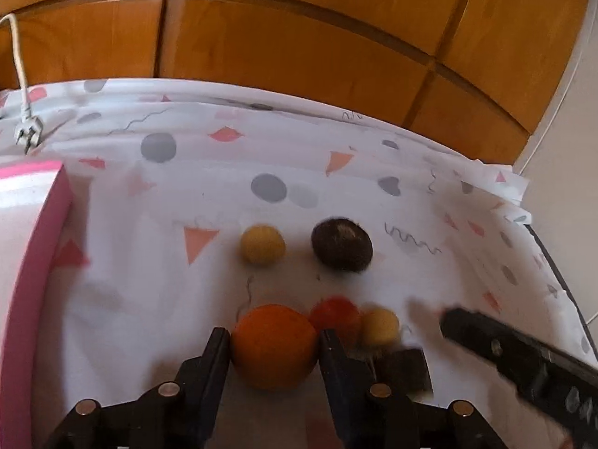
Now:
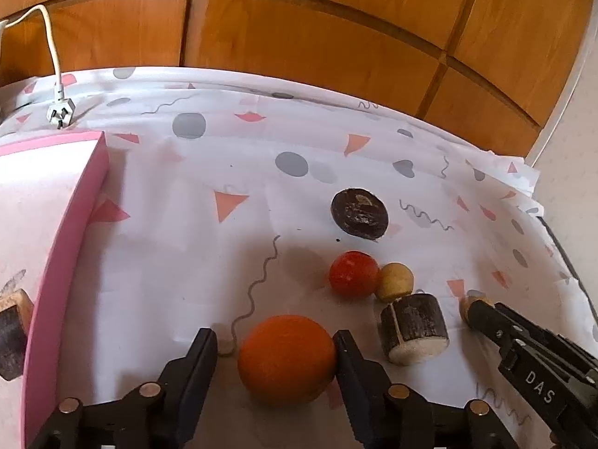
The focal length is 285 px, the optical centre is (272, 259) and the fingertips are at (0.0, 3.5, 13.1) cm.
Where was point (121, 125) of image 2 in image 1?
[87, 149]
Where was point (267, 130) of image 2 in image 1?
[243, 149]
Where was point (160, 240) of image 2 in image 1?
[126, 288]
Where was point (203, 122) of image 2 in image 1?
[173, 143]
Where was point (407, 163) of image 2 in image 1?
[392, 180]
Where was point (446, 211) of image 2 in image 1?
[434, 231]
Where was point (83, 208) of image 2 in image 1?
[44, 249]
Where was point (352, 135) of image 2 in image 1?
[334, 152]
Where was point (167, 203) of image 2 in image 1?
[132, 243]
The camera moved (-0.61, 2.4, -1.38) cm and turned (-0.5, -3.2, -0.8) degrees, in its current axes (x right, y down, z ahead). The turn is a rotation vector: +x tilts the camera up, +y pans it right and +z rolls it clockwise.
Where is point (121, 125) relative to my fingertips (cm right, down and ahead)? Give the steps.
Match in image 1: (87, 149)
Lens distortion: too large to triangulate
Estimated depth ≈ 21.1 cm
Right of the camera ≈ -13.7 cm
Down from the camera ≈ -12.1 cm
From the fingertips = (right, down, depth) − fingertips = (-13.7, -12.1, 21.1) − (0.0, 3.5, 13.1) = (-13.7, -15.6, 8.0) cm
Between the fingers? no
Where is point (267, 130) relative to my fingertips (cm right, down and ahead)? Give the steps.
Match in image 1: (243, 149)
Lens distortion: too large to triangulate
Estimated depth ≈ 24.1 cm
Right of the camera ≈ -0.5 cm
Down from the camera ≈ -11.8 cm
From the fingertips = (right, down, depth) − fingertips = (-0.5, -11.8, 24.1) − (0.0, 3.5, 13.1) = (-0.5, -15.3, 11.0) cm
Between the fingers? no
